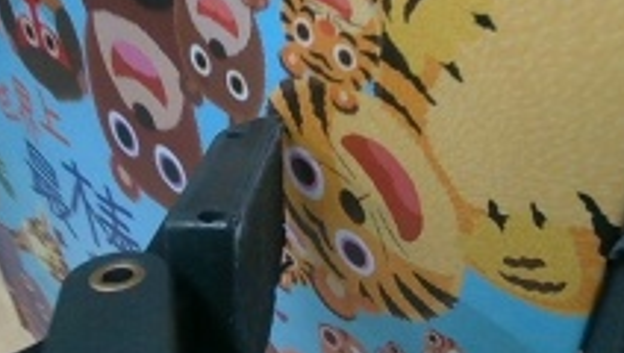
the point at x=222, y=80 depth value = 10.3cm
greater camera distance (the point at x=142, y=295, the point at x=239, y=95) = the point at x=239, y=95
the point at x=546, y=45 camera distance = 6.2cm
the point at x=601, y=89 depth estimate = 6.1cm
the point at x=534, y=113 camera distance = 6.7cm
